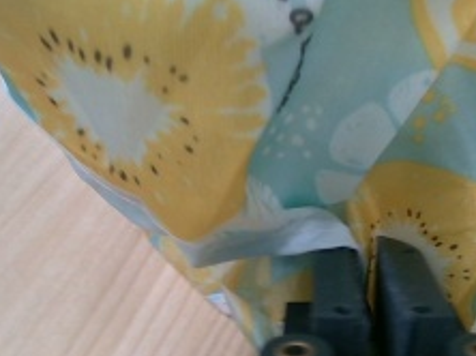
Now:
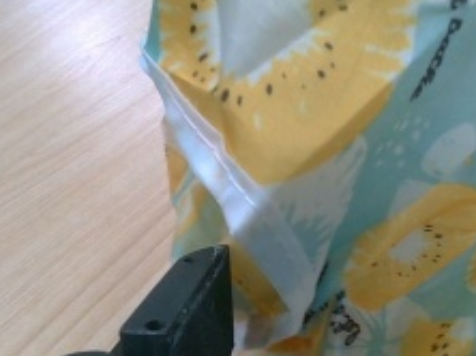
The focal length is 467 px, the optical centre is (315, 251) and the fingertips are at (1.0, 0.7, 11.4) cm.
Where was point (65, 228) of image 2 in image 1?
[43, 284]
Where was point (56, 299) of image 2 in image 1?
out of view
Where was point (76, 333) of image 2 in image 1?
out of view
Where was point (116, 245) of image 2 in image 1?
[95, 290]
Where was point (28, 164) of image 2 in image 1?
out of view
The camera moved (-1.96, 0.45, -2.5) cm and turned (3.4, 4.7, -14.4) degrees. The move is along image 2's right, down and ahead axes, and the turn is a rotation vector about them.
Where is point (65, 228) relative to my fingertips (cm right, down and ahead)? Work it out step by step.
Match in image 1: (43, 284)
Lens distortion: small
Without the rotation = (43, 284) rotated by (-3.4, -4.7, 14.4) degrees = (-14, 237)
Shift in x = -14 − 65 = -79 px
Pixels from centre = -14 − 315 = -329 px
Depth = (focal length × move right − pixels from centre × move ahead) / shift = (467 × (-1.96) − (-329) × (-2.5)) / (-79) = (-915.32 − 822.5) / (-79) = -1737.82 / (-79) = 22.0 cm
Right of the camera = (x − centre x) × depth / focal length = (65 − 315) × 22.0 / 467 = -11.8 cm
Down from the camera = (y − centre y) × depth / focal length = (228 − 251) × 22.0 / 467 = -1.1 cm
Offset = (right, down, depth) − fingertips = (-11.8, -1.1, 22.0) − (1.0, 0.7, 11.4) = (-12.8, -1.8, 10.6) cm
Is that point where the fingertips would close? no
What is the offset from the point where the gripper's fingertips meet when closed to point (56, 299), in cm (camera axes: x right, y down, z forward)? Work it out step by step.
Match in image 1: out of view, so can't triangulate
Depth by eye ≈ 19.6 cm
Right of the camera = (x − centre x) × depth / focal length = (56 − 315) × 19.6 / 467 = -10.9 cm
Down from the camera = (y − centre y) × depth / focal length = (299 − 251) × 19.6 / 467 = 2.0 cm
Offset = (right, down, depth) − fingertips = (-10.9, 2.0, 19.6) − (1.0, 0.7, 11.4) = (-11.9, 1.3, 8.2) cm
Is that point where the fingertips would close? no
